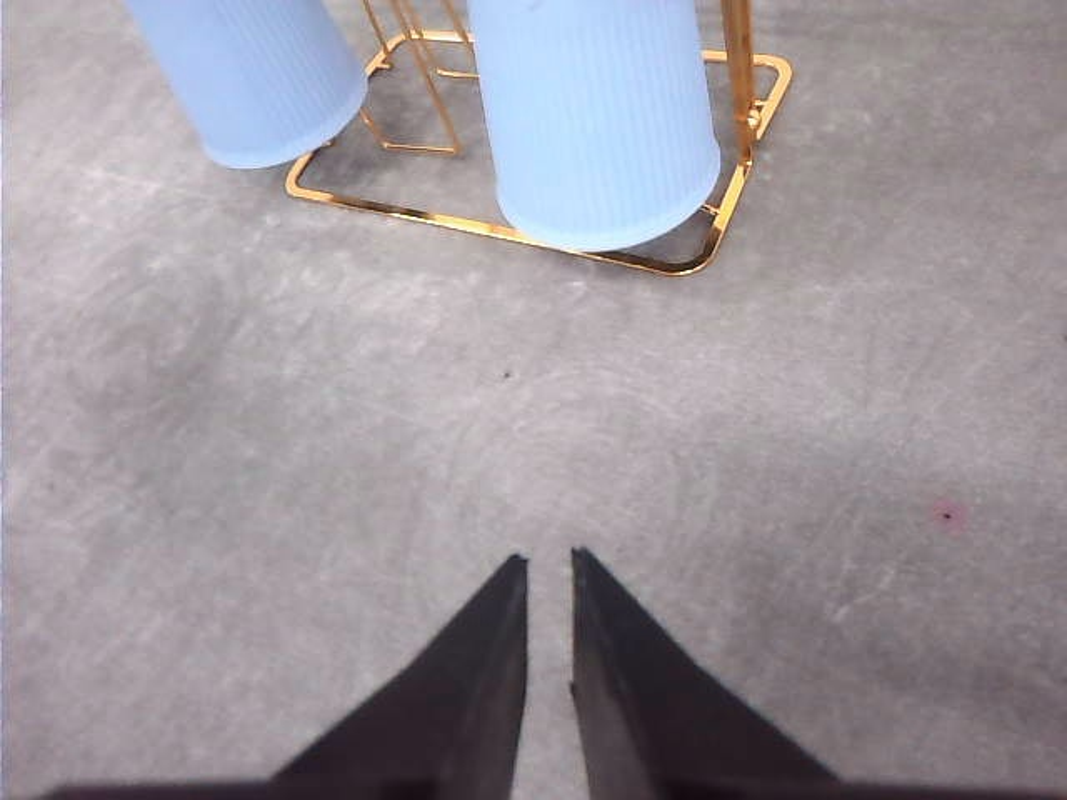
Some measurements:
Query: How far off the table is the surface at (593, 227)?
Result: 5 centimetres
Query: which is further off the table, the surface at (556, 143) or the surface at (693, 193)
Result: the surface at (556, 143)
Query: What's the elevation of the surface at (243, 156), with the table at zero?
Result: 5 centimetres
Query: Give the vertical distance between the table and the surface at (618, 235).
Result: 5 centimetres
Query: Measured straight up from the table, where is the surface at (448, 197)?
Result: 0 centimetres
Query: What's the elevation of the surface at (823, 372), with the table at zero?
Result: 0 centimetres
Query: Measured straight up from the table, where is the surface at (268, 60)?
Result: 8 centimetres
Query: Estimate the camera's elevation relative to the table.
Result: 24 centimetres
